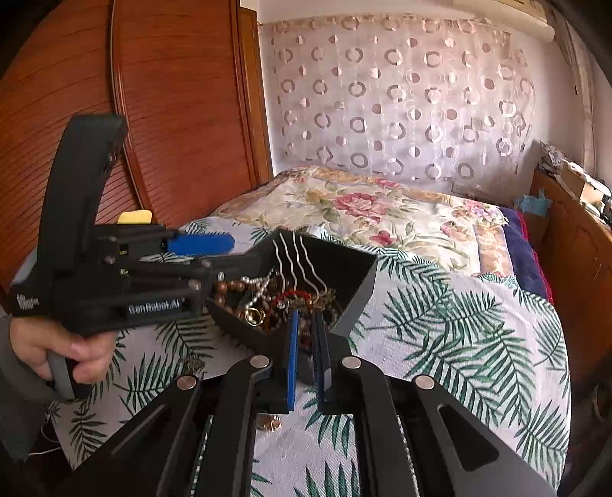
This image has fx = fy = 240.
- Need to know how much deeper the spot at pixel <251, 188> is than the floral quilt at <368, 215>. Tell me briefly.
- 0.361 metres more distance.
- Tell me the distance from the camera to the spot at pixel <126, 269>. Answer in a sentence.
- It's about 0.102 metres away.
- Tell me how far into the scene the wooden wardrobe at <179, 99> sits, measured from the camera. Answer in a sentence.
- I'd estimate 0.734 metres.
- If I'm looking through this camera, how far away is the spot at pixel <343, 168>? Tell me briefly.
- Close to 2.011 metres.
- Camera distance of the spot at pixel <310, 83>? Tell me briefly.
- Somewhere near 1.634 metres.
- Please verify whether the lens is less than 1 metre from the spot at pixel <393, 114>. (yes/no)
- No
